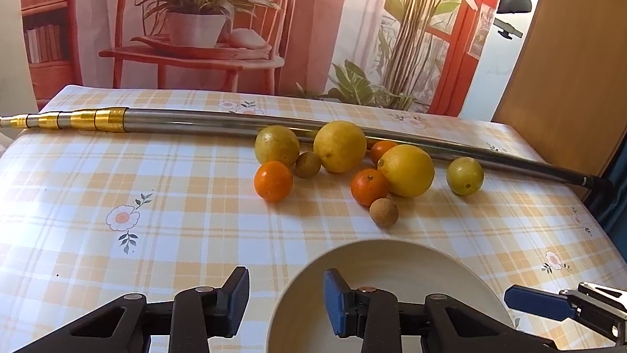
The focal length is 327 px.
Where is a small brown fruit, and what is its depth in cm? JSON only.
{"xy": [384, 212], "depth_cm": 28.9}
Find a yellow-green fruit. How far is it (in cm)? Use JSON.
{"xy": [465, 176], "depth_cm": 33.7}
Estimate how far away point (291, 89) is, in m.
0.78
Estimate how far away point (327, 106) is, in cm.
48.8
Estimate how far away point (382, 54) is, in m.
0.70
